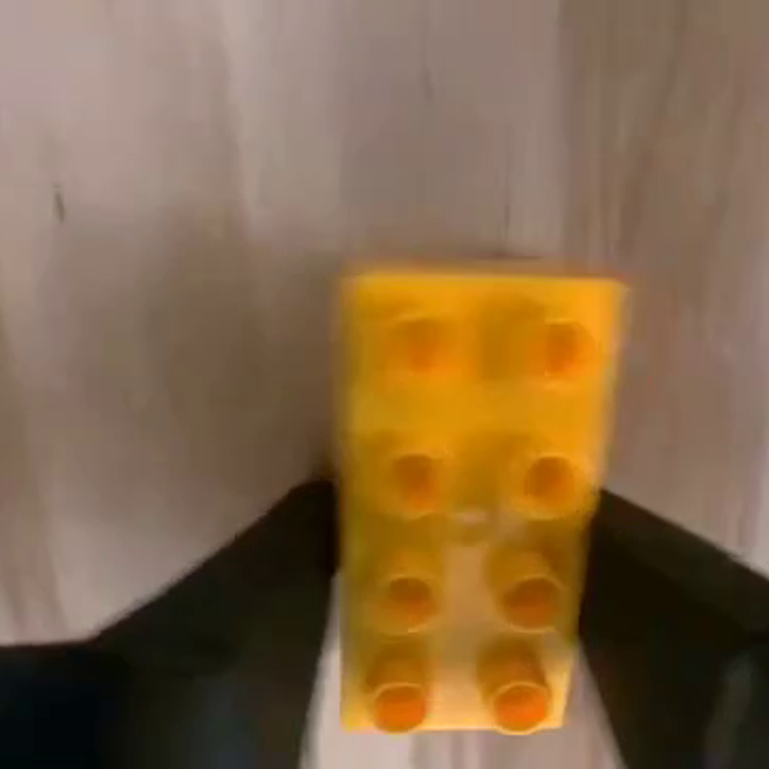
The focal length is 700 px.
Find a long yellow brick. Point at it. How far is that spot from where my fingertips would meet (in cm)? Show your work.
Where the fingertips would meet: pixel (454, 505), depth ≈ 10.9 cm
Long yellow brick: pixel (479, 492), depth ≈ 8.7 cm
Ahead = object depth - fingertip depth = 8.7 - 10.9 = -2.2 cm
Right of the fingertips ≈ 0.1 cm
Down from the fingertips ≈ -0.5 cm
Straight-line distance = sqrt(ahead^2 + right^2 + down^2) = sqrt((-2.2)^2 + 0.1^2 + (-0.5)^2) = 2.3 cm
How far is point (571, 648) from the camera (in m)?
0.094
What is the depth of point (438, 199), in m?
0.092
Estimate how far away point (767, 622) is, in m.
0.062
